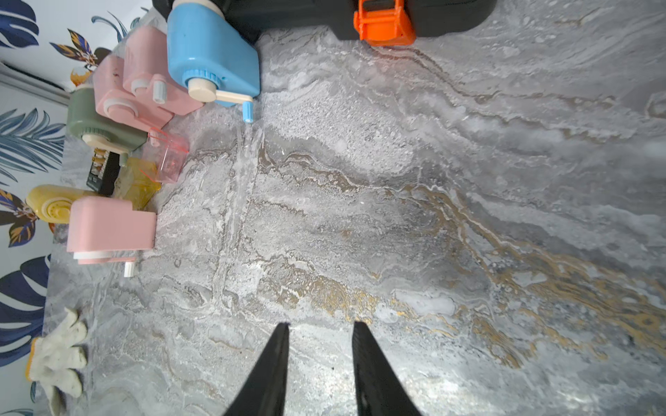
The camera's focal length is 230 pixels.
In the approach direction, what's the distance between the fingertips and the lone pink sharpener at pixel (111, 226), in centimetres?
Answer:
Roughly 18.3 centimetres
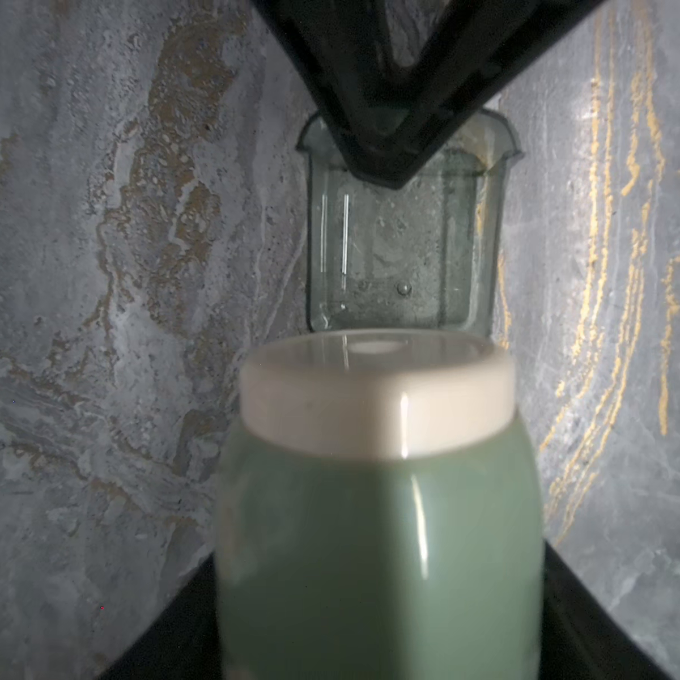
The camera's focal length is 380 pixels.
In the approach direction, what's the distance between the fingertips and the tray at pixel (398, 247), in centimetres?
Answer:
Roughly 5.8 centimetres
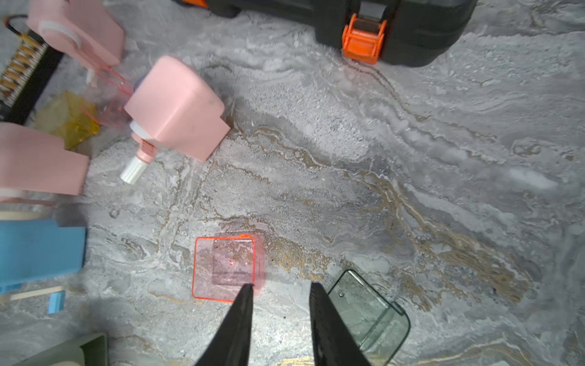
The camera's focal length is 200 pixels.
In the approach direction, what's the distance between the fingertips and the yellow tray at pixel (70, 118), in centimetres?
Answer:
Roughly 19.6 centimetres
